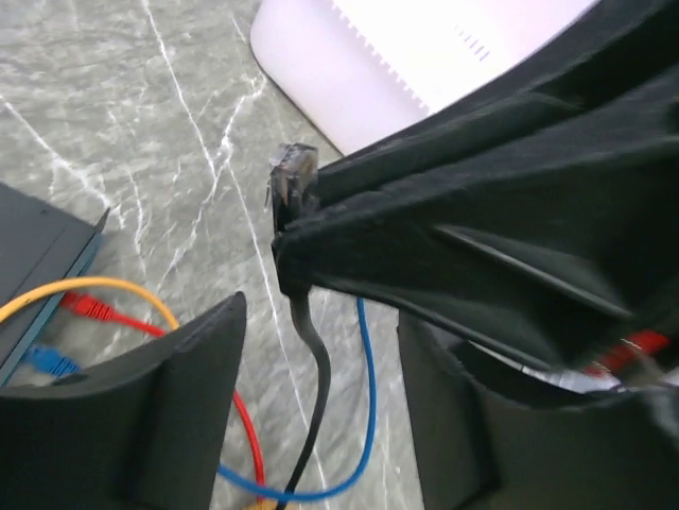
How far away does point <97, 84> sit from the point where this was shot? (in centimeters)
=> 36.8cm
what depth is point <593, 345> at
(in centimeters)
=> 9.9cm
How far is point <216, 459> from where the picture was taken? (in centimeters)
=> 11.9cm
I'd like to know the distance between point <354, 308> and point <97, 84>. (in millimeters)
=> 321mm
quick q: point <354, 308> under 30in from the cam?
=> yes
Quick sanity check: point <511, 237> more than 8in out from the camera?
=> no
